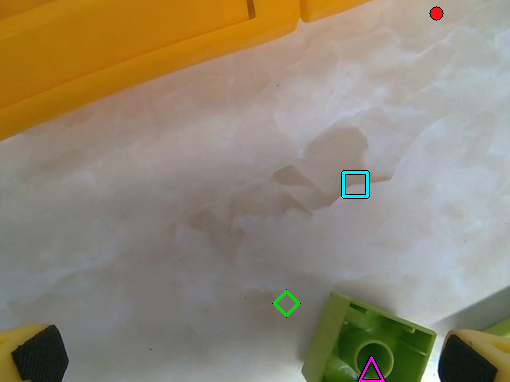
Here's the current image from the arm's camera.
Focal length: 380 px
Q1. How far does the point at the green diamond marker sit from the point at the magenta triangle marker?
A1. 3.6 cm

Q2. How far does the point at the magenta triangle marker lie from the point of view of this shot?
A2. 12.5 cm

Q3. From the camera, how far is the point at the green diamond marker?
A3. 14.2 cm

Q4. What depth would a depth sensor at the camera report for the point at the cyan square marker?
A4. 15.0 cm

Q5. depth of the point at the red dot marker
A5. 16.2 cm

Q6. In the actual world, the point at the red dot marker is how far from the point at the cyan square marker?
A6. 8.1 cm

